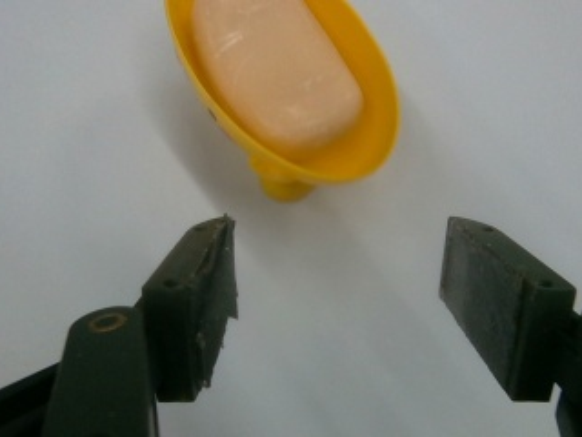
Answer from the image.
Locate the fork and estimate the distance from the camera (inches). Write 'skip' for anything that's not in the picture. skip
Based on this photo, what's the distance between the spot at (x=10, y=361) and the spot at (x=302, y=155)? 5.8 inches.
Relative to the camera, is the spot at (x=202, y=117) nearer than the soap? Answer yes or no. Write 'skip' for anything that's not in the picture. No.
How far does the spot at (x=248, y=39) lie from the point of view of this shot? 6.6 inches.
